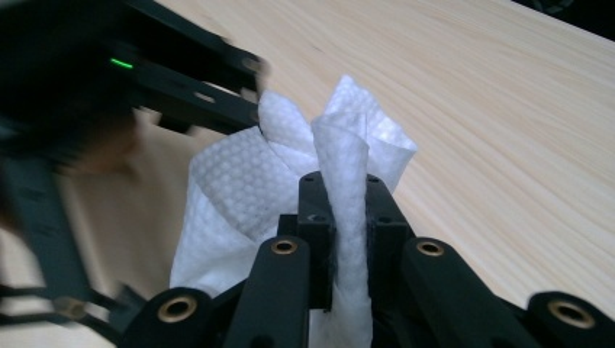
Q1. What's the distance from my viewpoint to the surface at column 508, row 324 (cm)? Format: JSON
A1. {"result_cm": 4.8}

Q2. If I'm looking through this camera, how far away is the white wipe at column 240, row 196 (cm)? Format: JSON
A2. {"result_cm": 9.5}

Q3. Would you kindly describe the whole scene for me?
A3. A black gripper reaches in from the bottom of the view, with a textured white wipe held between its fingers. At the left, another dark mechanical device with a small green light is also close to or touching the wipe. A pale surface with a wood-grain pattern fills the background.

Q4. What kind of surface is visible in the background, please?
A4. A pale wood-grain surface

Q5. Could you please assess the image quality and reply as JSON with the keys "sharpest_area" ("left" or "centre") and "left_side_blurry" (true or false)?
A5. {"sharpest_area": "centre", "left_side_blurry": true}

